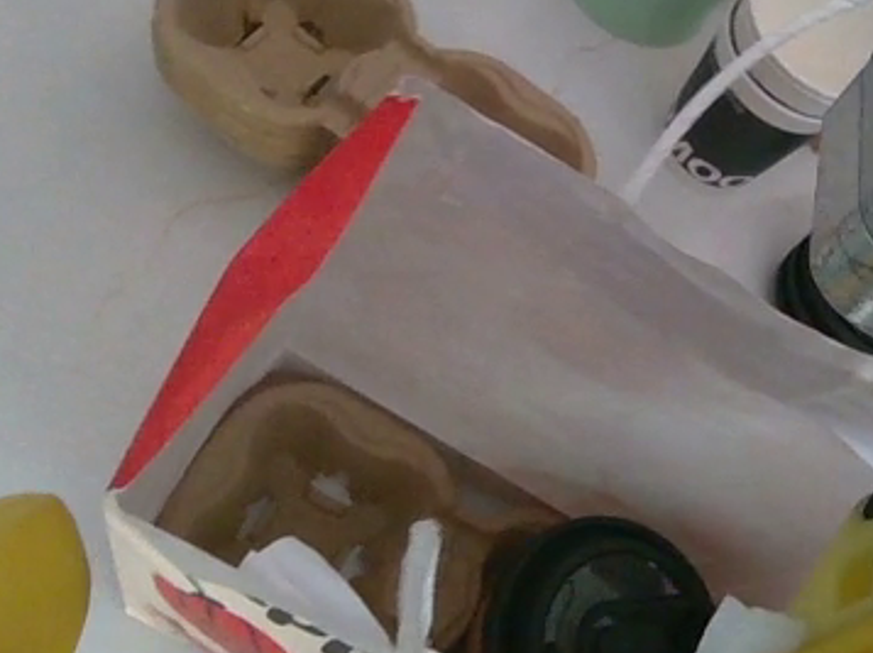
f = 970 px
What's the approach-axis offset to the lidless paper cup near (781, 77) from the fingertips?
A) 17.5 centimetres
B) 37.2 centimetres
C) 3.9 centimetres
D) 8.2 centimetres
B
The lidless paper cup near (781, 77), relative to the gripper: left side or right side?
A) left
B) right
B
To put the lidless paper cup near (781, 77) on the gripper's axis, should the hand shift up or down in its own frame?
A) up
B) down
B
